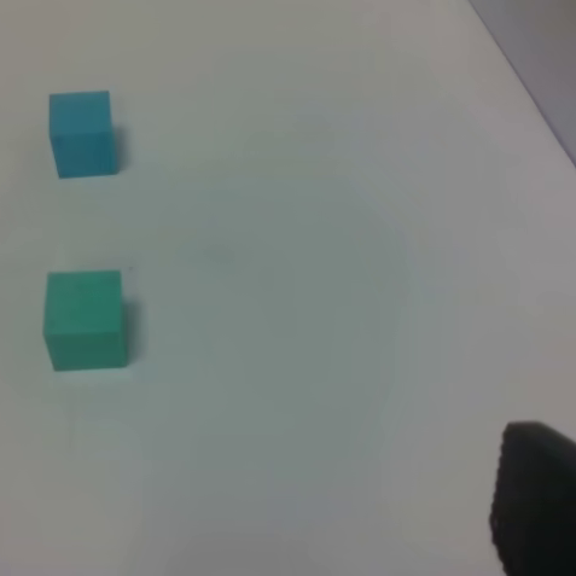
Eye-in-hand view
Query: If the photo were mistakenly rotated 180 degrees and then flipped top-to-bottom, which side of centre would the blue block at 80,116 be on, right or left?
Result: Right
Query: If the camera wanted to lean toward the teal-green cube at 85,337, which way would it lean, right or left?
Result: Left
Query: Nudging the teal-green cube at 85,337 so it sits nearer the image's vertical centre line means moving it which way, right or left?
Result: Right
